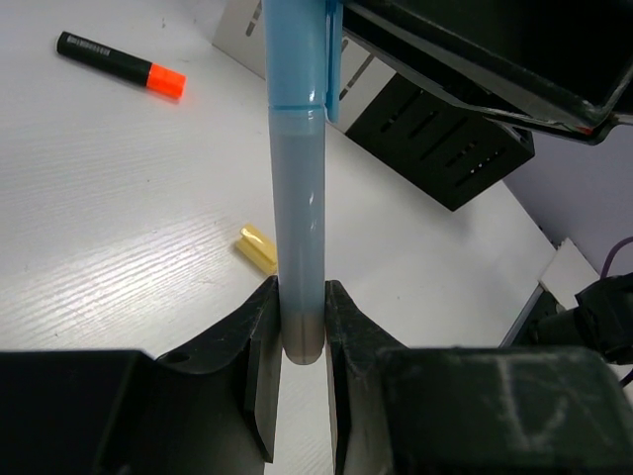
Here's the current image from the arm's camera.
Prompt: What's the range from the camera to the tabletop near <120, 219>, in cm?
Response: about 28.9 cm

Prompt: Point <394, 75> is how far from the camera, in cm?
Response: about 42.1 cm

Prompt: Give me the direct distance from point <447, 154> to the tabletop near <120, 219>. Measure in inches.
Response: about 14.7 in

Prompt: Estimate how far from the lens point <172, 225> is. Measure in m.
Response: about 0.310 m

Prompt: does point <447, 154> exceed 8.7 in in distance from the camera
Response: yep

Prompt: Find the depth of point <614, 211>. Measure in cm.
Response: about 64.7 cm

